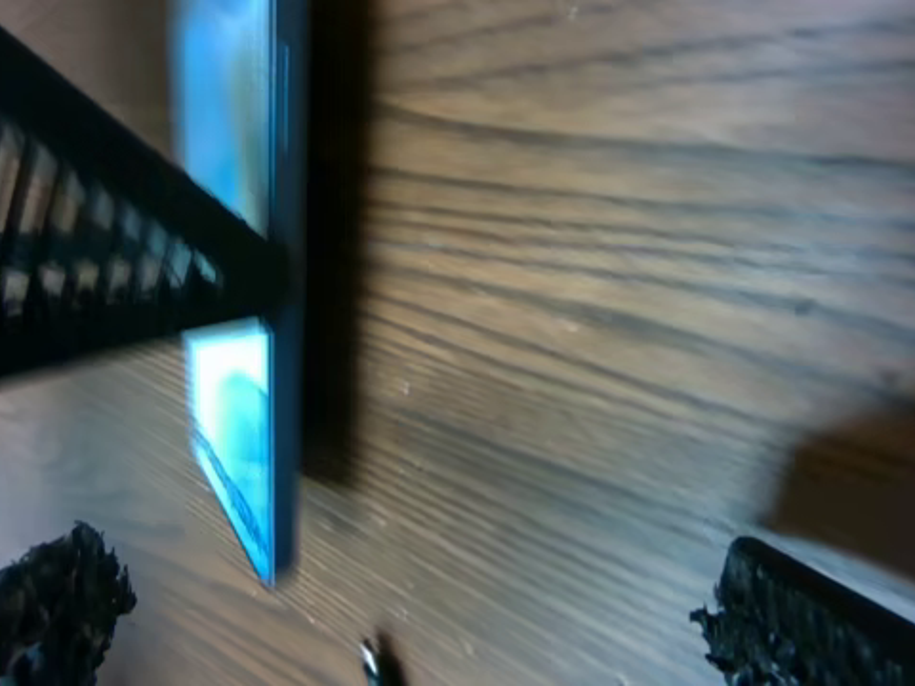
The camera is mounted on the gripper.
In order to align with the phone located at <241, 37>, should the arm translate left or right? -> left
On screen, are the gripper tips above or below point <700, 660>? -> above
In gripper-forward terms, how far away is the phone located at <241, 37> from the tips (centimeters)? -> 8.5
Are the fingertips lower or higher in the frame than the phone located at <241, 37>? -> lower
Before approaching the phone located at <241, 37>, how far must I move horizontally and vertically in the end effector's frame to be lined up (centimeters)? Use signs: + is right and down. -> [-4.2, -7.6]
